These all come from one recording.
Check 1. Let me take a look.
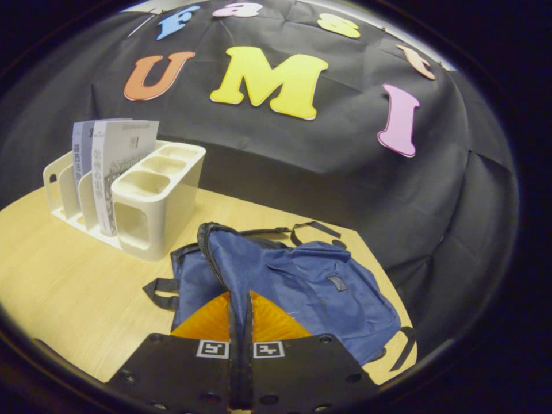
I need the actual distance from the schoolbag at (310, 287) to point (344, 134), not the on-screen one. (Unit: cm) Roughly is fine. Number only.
51

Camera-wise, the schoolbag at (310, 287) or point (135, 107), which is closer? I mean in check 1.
schoolbag at (310, 287)

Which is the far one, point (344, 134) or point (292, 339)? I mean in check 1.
point (344, 134)

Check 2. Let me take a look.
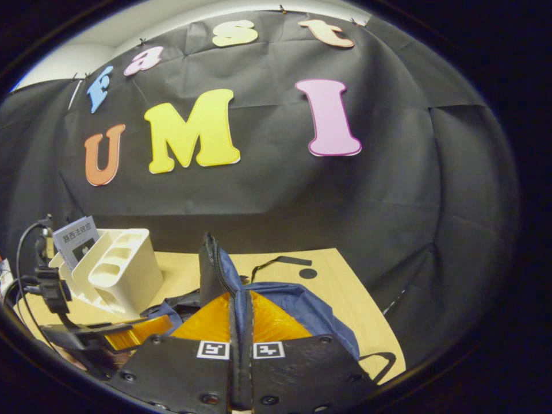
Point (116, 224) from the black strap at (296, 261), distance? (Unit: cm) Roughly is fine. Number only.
78

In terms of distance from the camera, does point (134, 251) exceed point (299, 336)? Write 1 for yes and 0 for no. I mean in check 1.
1

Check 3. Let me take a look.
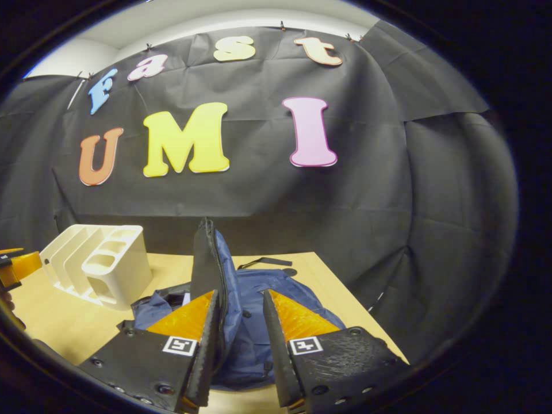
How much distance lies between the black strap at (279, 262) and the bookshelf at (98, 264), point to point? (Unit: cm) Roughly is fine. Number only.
59

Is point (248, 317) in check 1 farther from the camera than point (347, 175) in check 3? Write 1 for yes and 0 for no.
0

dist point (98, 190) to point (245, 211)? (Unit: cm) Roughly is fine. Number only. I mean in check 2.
73

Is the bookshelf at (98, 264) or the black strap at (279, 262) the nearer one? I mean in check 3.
bookshelf

